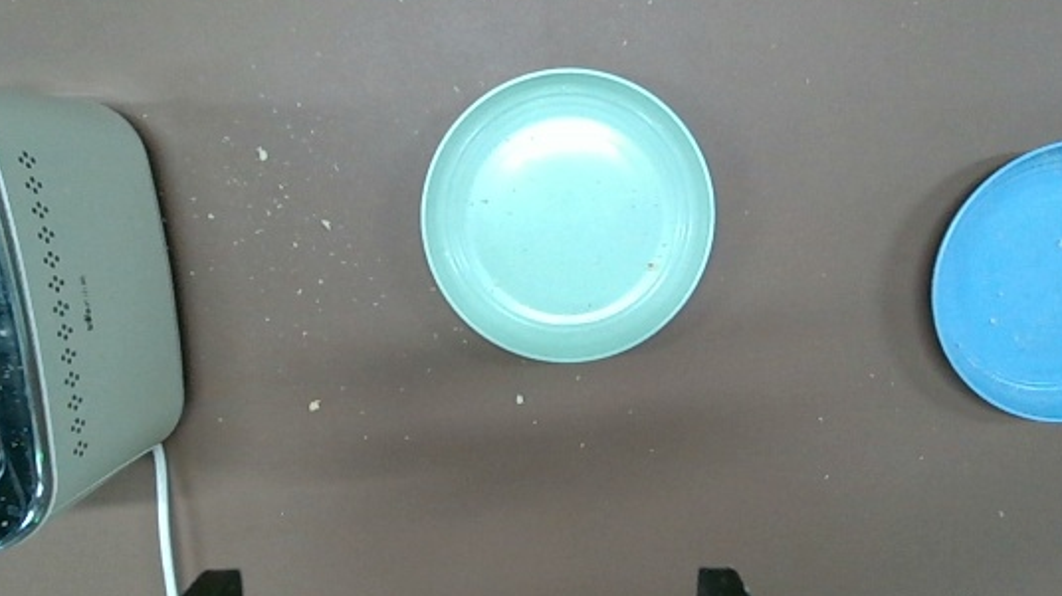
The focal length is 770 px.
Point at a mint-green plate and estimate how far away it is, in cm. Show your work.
Pixel: (569, 214)
Opposite edges: (421, 216), (716, 216)
Apparent span = 716 - 421 = 295 px
Actual span ~ 20.0 cm
Distance from the camera = focal length * actual span / apparent span = 770 * 20.0 / 295 = 52.2 cm
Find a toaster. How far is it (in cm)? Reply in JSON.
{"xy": [80, 307], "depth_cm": 42.2}
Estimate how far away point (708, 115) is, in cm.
53.0
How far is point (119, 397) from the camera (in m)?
0.45
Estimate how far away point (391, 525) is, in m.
0.58
